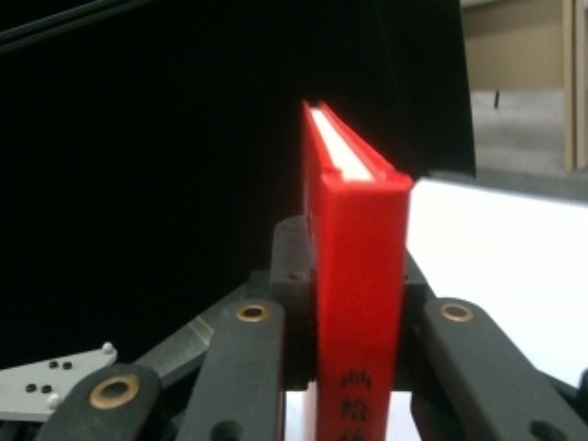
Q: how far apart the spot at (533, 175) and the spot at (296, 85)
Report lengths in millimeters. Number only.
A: 1056
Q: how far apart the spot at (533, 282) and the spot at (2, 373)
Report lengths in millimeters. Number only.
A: 385
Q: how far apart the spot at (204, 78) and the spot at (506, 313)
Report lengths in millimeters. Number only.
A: 934
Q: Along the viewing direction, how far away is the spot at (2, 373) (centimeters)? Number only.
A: 19.0
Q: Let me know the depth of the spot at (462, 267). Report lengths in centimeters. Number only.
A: 39.4
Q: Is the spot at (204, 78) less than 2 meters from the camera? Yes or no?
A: Yes.
